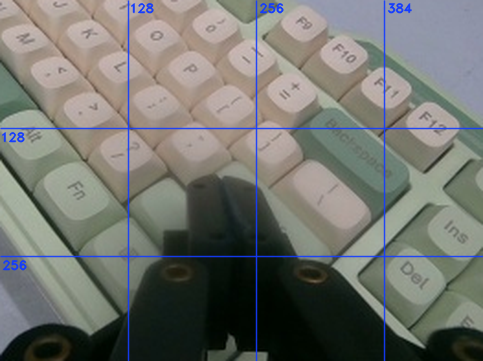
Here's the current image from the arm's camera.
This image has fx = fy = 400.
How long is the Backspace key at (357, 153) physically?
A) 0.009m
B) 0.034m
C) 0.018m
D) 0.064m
B) 0.034m

